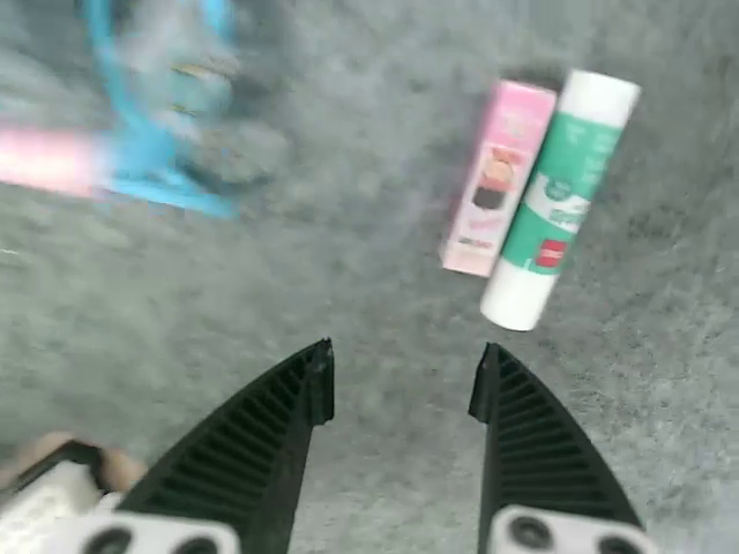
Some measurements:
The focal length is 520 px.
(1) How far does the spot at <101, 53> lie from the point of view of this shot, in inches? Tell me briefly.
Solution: The estimated depth of the spot at <101, 53> from the camera is 6.3 inches.
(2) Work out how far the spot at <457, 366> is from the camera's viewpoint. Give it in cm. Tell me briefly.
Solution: The z-distance from the camera to the spot at <457, 366> is 20.3 centimetres.
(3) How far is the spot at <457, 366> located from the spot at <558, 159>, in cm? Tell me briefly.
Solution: Between the spot at <457, 366> and the spot at <558, 159>, the distance is 8.7 centimetres.
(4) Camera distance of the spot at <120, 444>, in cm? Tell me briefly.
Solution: The distance between the lens and the spot at <120, 444> is 22.0 centimetres.
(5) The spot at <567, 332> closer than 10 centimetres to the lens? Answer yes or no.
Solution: No.
